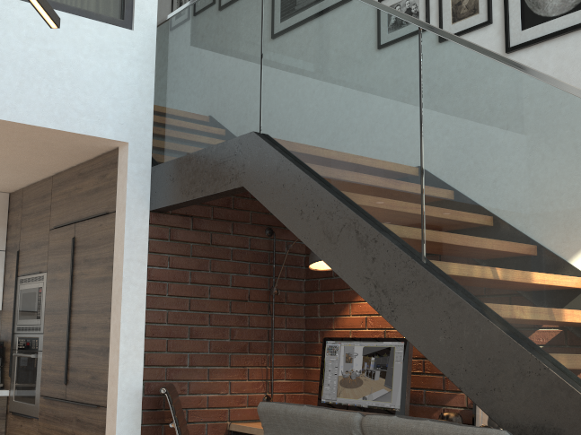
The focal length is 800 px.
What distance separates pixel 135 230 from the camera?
463 centimetres

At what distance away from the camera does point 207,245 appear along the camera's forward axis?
495 centimetres

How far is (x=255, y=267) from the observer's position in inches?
203

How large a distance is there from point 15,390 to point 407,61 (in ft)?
14.9

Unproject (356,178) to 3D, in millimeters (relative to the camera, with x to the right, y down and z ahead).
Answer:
(274, -162, 3385)

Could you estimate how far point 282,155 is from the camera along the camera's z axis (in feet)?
12.2

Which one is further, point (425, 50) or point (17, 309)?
point (17, 309)

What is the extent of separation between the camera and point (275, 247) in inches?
204

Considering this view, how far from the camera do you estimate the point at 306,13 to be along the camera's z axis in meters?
3.78

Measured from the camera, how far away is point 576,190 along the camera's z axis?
258cm

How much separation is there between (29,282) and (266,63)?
284 centimetres

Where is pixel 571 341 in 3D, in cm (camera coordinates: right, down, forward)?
(87, 38, 254)

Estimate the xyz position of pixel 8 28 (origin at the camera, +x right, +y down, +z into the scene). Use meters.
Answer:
(-1.55, -1.04, 4.29)

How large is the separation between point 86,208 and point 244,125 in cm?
150

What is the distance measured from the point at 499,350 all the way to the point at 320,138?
4.37 ft

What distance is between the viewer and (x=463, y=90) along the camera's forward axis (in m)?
2.98

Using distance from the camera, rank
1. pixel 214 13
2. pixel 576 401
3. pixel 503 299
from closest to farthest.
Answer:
pixel 576 401 < pixel 503 299 < pixel 214 13

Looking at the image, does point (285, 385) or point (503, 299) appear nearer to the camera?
point (503, 299)

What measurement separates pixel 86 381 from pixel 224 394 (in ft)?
2.79

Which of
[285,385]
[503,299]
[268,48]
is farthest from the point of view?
[285,385]

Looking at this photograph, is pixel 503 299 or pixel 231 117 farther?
pixel 231 117

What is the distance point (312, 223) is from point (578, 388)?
1383 millimetres

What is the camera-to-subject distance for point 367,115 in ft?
11.1
